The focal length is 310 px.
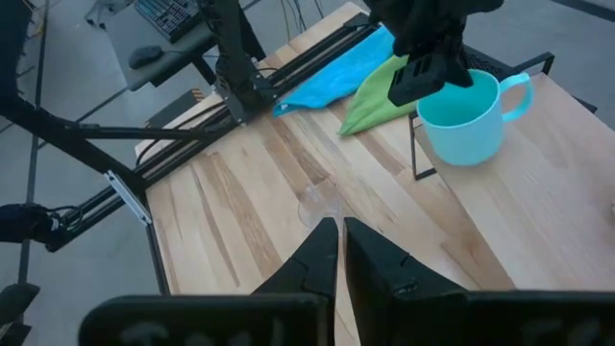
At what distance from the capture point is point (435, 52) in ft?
1.001

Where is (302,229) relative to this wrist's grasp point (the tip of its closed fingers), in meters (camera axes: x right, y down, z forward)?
(-0.023, 0.086, 0.498)

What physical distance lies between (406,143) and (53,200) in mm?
2917

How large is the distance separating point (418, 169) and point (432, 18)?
331mm

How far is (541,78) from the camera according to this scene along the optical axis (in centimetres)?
43.3

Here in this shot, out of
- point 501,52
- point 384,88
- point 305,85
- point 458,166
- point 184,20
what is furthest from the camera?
point 501,52

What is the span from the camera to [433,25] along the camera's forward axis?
30.7 centimetres

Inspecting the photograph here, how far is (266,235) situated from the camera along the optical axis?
626 millimetres

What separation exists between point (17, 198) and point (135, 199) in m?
2.831

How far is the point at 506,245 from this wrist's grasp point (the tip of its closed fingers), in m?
0.324

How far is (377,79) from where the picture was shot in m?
0.717

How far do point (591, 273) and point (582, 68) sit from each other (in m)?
1.713

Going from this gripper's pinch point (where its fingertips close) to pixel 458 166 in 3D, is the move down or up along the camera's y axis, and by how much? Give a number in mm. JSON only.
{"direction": "up", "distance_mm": 30}

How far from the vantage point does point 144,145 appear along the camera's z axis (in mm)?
893

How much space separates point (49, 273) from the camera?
2084 millimetres

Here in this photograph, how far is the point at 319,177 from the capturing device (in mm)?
655

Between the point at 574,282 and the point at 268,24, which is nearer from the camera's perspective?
the point at 574,282

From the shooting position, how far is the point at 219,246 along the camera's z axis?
25.58 inches

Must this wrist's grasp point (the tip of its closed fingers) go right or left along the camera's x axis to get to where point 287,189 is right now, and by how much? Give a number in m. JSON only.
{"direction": "left", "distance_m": 0.055}

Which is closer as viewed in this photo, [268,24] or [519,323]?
[519,323]

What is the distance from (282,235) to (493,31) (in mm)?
1927

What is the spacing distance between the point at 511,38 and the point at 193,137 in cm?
185.9

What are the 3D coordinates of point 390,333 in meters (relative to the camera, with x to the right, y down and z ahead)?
(0.016, 0.031, 0.060)

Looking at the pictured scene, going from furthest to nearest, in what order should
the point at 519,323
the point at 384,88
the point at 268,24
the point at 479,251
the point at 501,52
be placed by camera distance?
the point at 268,24, the point at 501,52, the point at 384,88, the point at 479,251, the point at 519,323

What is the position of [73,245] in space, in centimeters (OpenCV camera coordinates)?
(-163.3, 48.6, 214.7)

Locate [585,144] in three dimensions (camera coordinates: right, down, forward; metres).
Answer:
(0.334, -0.037, 0.373)
